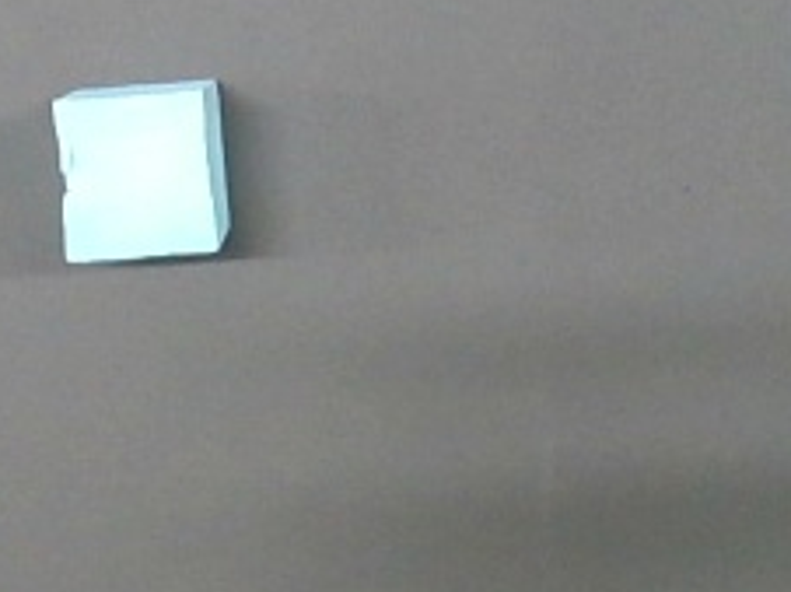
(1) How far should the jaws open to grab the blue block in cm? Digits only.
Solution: 6.2
